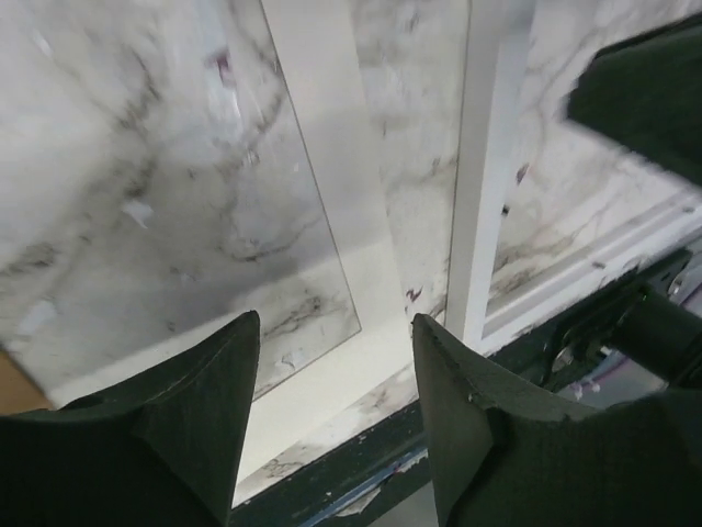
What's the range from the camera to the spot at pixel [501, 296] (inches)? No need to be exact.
10
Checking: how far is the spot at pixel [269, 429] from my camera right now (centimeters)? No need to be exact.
21
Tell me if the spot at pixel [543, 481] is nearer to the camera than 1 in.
No.
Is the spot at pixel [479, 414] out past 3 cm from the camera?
Yes.
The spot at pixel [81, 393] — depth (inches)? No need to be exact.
6
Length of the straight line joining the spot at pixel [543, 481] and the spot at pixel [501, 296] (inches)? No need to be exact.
9
